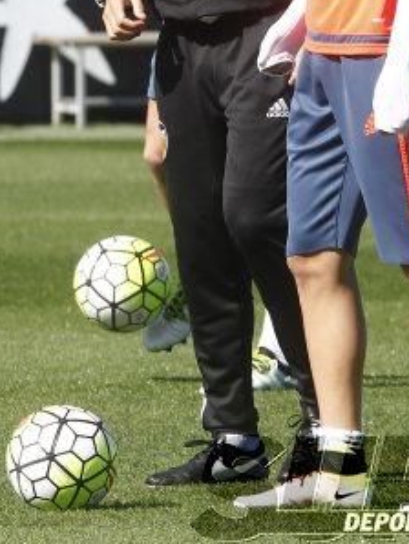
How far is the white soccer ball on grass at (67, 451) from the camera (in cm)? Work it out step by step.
Opposite edges: (4, 457), (115, 457)
True size ≈ 27.0 cm
Size in the image = 115 − 4 = 111 px
Focal length ≈ 5480 px
Distance = focal length × true size / size in the image = 5480 × 27.0 / 111 = 1333.0 cm
